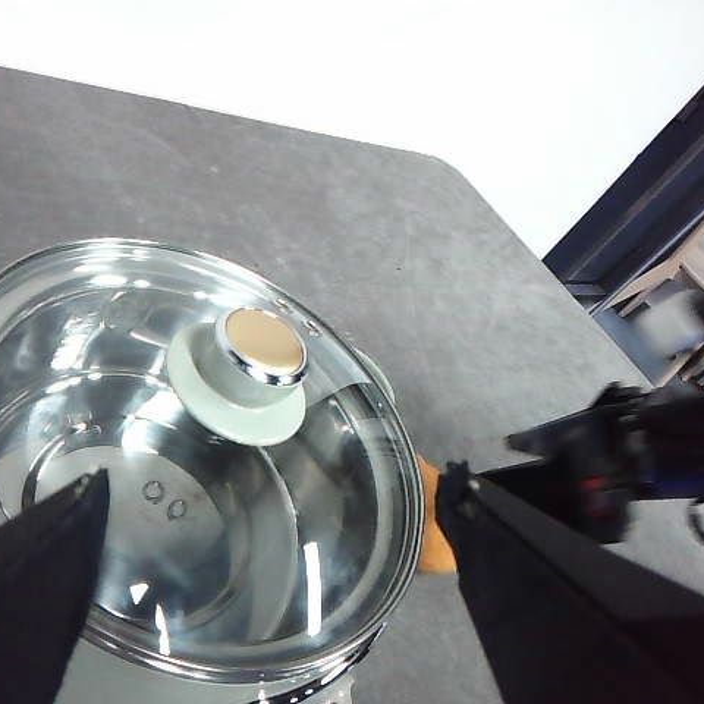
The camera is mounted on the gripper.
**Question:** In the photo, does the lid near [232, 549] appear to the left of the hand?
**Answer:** yes

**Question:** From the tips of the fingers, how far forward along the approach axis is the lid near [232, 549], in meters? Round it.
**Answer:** about 0.22 meters

